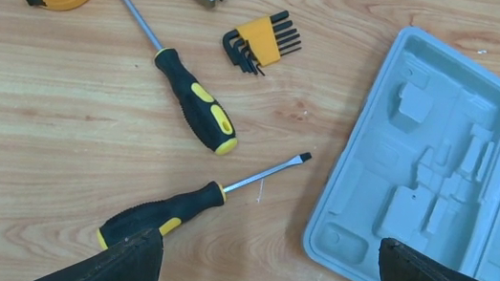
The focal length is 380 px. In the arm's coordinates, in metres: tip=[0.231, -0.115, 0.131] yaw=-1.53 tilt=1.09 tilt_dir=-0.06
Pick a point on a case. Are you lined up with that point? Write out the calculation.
Case: pixel (444, 170)
Going straight down, the gripper lands at: (237, 257)
Gap right in the picture ≈ 0.160 m
Gap up in the picture ≈ 0.074 m
Picture right, in the arm's axes = (cos(yaw), sin(yaw)) = (cos(-1.53), sin(-1.53)) = (0.041, -0.999)
Picture up, in the arm's axes = (-sin(yaw), cos(yaw)) = (0.999, 0.041)
Move = gap right × picture right + gap up × picture up = 0.160 × (0.041, -0.999) + 0.074 × (0.999, 0.041) = (0.080, -0.157) m
Target = tip + move = (0.231, -0.115) + (0.080, -0.157) = (0.311, -0.272) m
Distance to move = √(0.080² + (-0.157)²) = 0.176 m
Lined up (within 0.02 m)? 0.176 ≥ 0.02, so no
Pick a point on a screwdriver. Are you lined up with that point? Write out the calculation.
Screwdriver: pixel (206, 117)
Going straight down, the gripper lands at: (237, 257)
Gap right in the picture ≈ -0.028 m
Gap up in the picture ≈ 0.090 m
Picture right, in the arm's axes = (cos(yaw), sin(yaw)) = (cos(-1.53), sin(-1.53)) = (0.041, -0.999)
Picture up, in the arm's axes = (-sin(yaw), cos(yaw)) = (0.999, 0.041)
Move = gap right × picture right + gap up × picture up = -0.028 × (0.041, -0.999) + 0.090 × (0.999, 0.041) = (0.089, 0.032) m
Target = tip + move = (0.231, -0.115) + (0.089, 0.032) = (0.320, -0.083) m
Distance to move = √(0.089² + 0.032²) = 0.095 m
Lined up (within 0.02 m)? 0.095 ≥ 0.02, so no
